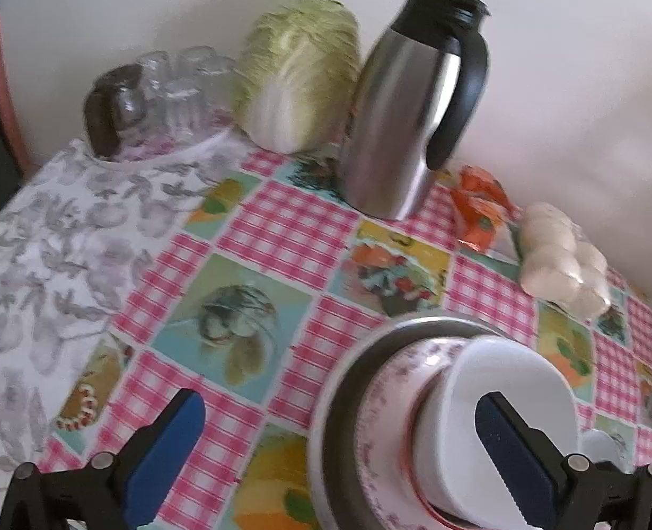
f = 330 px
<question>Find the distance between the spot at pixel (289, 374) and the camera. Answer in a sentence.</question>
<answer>Seen from the camera, the spot at pixel (289, 374) lies at a depth of 266 mm.</answer>
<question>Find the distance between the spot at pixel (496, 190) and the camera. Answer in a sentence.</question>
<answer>Seen from the camera, the spot at pixel (496, 190) lies at a depth of 413 mm.</answer>
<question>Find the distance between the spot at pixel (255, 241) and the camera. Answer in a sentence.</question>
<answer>Seen from the camera, the spot at pixel (255, 241) lies at a depth of 340 mm.</answer>
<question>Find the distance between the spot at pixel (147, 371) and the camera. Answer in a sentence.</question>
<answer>Seen from the camera, the spot at pixel (147, 371) lies at a depth of 245 mm.</answer>
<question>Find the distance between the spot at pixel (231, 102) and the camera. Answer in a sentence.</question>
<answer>Seen from the camera, the spot at pixel (231, 102) lies at a depth of 379 mm.</answer>
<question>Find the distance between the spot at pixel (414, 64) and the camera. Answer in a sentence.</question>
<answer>Seen from the camera, the spot at pixel (414, 64) lies at a depth of 253 mm.</answer>
